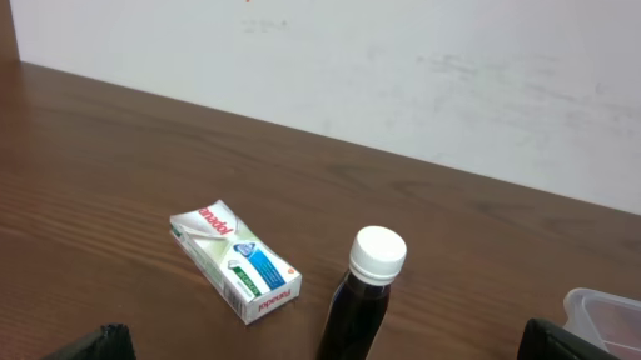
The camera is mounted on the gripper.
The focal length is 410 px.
(1) At what distance from the camera does the spot at pixel x=147, y=73 appear (cm)? Roughly is fine. Format: JSON
Solution: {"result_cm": 62}
(2) Please report the distance between the lens and the spot at pixel x=354, y=190. (Unit: cm) Roughly is fine. Format: JSON
Solution: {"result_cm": 50}
(3) Along the viewing direction, how far away is the spot at pixel x=448, y=350 (cm)? Roughly is fine. Format: JSON
Solution: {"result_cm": 31}
(4) Camera distance of the spot at pixel x=48, y=289 (cm)? Roughly is fine. Format: JSON
Solution: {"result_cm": 28}
(5) distance camera the spot at pixel x=596, y=34
(Unit: cm) Roughly is fine. Format: JSON
Solution: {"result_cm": 50}
(6) what is distance of the spot at pixel x=368, y=20 to the camera
(Unit: cm) Roughly is fine. Format: JSON
Solution: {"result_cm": 54}
(7) Guess how far the spot at pixel x=486, y=178 is from the lens. (Unit: cm) Roughly is fine. Format: JSON
Solution: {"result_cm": 61}
(8) Give the 3D distance separating the spot at pixel x=486, y=178 and the spot at pixel x=596, y=34. (Unit: cm) Roughly is fine. Format: JSON
Solution: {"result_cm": 22}
